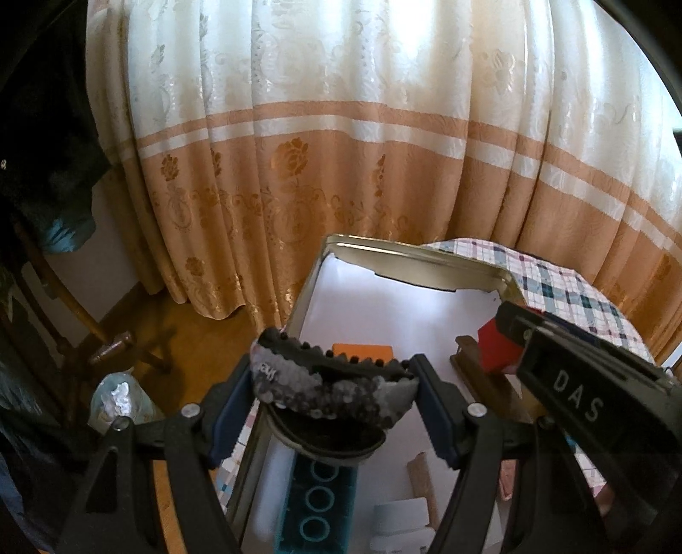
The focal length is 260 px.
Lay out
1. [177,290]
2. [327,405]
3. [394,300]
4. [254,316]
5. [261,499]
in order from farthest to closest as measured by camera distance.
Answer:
1. [177,290]
2. [254,316]
3. [394,300]
4. [261,499]
5. [327,405]

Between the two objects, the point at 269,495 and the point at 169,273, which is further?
the point at 169,273

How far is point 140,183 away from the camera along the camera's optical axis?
61.5 centimetres

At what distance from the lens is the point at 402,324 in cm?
22.4

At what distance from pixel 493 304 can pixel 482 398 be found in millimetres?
130

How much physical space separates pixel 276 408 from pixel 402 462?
103 millimetres

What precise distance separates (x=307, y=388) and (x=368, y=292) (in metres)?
0.162

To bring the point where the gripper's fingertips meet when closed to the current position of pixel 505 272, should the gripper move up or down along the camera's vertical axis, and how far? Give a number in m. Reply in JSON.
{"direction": "up", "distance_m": 0.054}

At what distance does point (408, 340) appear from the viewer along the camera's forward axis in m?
0.213

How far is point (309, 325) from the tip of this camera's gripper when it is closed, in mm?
81

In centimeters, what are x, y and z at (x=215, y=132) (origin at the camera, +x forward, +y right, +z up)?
(44.5, -25.4, 34.3)

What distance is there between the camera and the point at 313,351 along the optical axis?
10.2 cm

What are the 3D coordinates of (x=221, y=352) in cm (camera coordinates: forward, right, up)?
(88.7, -41.4, -22.6)

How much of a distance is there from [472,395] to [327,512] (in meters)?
0.133

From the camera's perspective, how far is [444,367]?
0.195 m

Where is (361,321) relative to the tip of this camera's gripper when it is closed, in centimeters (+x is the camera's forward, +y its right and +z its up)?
(9.1, 2.5, 1.0)

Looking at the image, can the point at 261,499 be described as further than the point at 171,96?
No

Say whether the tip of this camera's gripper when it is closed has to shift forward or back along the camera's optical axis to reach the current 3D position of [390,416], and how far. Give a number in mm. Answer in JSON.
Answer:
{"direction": "back", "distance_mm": 39}

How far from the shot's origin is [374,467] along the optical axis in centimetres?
13.7

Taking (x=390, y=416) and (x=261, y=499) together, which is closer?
(x=390, y=416)

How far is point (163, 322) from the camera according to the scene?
0.971 meters

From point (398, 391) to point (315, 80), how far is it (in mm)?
523

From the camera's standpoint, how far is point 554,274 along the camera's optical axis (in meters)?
0.291

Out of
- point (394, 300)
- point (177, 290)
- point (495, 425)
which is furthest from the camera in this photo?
point (177, 290)

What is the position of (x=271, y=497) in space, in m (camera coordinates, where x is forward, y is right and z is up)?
(0.113, -0.035, -0.119)

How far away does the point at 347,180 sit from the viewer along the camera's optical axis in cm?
45.0
